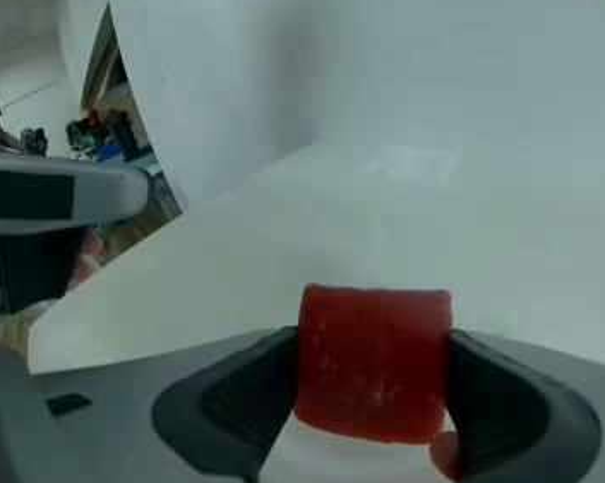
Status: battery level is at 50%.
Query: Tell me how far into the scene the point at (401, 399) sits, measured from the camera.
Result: 4 inches
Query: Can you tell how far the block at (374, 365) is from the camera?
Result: 4 inches
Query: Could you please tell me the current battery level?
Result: It is at 50%.
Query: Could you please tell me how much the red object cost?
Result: Sorry, I can't tell its price from the photo.
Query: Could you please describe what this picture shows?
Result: A gripper with dark fingers is holding a red, block-like object above a white surface, with a cluttered area visible in the background on the left.
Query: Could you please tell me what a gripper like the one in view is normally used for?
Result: It is normally used for grasping, holding and moving objects.
